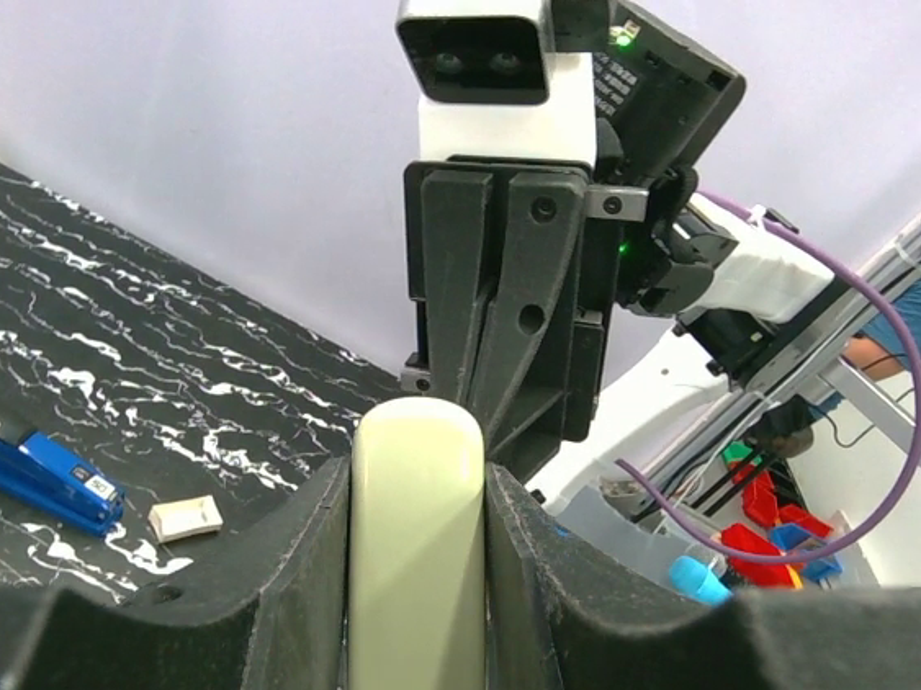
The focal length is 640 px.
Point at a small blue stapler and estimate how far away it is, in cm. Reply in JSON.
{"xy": [25, 465], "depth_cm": 48.8}
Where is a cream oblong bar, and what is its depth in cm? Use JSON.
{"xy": [417, 589], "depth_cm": 12.4}
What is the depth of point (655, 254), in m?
0.311
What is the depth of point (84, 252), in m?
0.740
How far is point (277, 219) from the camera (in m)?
0.799
